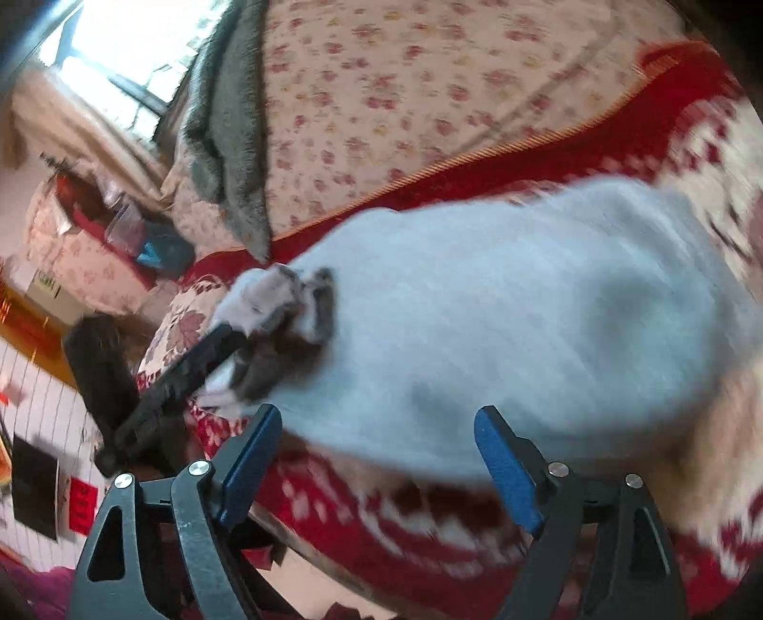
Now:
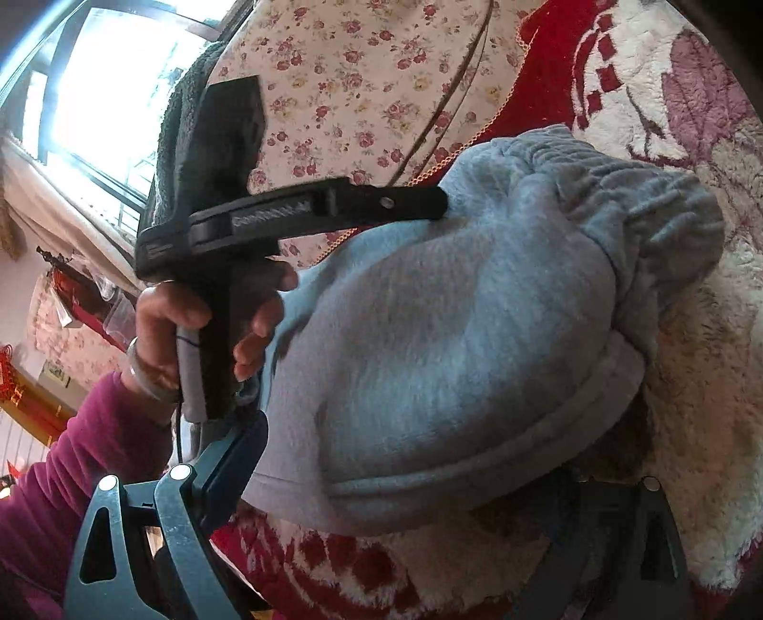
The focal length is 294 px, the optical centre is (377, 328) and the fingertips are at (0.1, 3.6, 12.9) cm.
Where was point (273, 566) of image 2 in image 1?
[338, 513]
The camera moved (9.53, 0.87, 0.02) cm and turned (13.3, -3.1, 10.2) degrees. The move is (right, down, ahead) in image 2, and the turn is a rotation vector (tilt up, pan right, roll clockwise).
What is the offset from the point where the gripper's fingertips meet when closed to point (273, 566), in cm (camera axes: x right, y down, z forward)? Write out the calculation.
Match in image 1: (338, 513)
Lens distortion: too large to triangulate
Depth ≈ 16.5 cm
Right of the camera ≈ -8.3 cm
Down from the camera ≈ 19.0 cm
From the fingertips = (right, down, depth) - fingertips = (-8.3, 19.0, 16.5) - (0.1, 3.6, 12.9) = (-8.4, 15.4, 3.6) cm
Between the fingers? no
